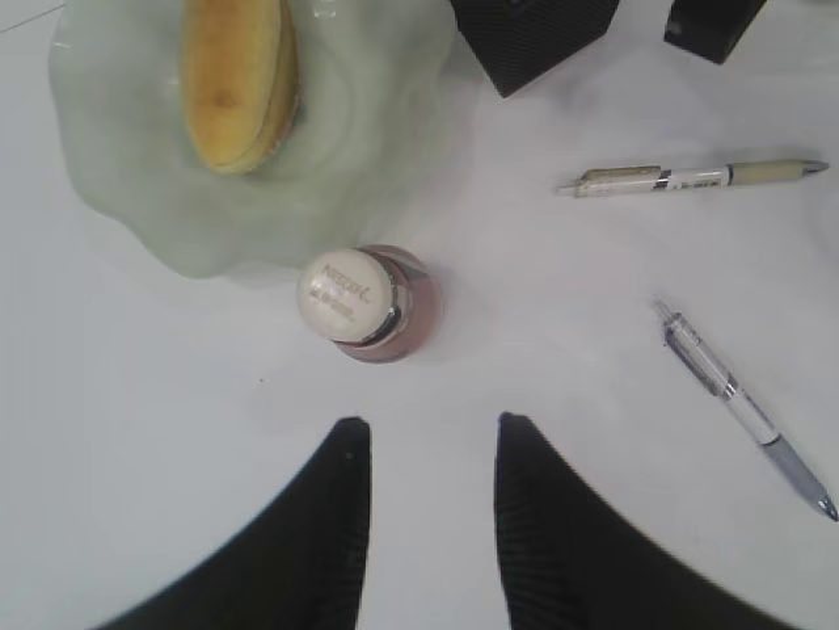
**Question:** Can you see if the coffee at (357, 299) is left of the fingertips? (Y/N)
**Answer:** Y

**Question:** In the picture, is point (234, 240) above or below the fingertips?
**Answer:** above

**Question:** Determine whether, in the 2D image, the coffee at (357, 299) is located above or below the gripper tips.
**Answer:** above

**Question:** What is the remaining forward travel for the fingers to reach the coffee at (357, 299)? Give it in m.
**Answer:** 0.100 meters

